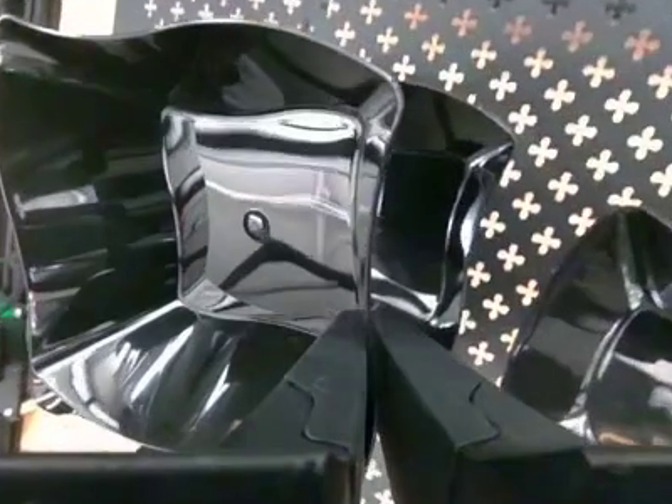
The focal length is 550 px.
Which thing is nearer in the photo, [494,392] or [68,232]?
[494,392]

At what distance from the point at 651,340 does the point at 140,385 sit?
0.129m

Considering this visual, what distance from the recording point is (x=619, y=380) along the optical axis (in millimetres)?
144

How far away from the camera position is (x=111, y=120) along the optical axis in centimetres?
13.2

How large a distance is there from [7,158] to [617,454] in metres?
0.137

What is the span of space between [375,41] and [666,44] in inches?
3.23

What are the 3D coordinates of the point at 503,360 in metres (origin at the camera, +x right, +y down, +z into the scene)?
(0.051, 0.033, 0.168)

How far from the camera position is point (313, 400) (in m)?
0.068

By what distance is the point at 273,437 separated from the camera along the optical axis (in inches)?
2.35

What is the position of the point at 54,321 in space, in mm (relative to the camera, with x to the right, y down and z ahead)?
(-73, 18, 139)

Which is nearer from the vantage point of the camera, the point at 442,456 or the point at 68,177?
the point at 442,456

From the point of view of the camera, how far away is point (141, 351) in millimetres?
142

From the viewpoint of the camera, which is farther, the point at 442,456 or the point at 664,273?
the point at 664,273

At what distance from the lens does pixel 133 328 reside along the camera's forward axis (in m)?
0.146

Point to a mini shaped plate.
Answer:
[212, 237]

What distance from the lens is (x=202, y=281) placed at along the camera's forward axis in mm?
148

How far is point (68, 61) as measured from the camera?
0.119m

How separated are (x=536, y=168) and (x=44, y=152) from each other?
0.430 ft

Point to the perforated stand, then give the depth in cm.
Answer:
(647, 86), 14.0 cm
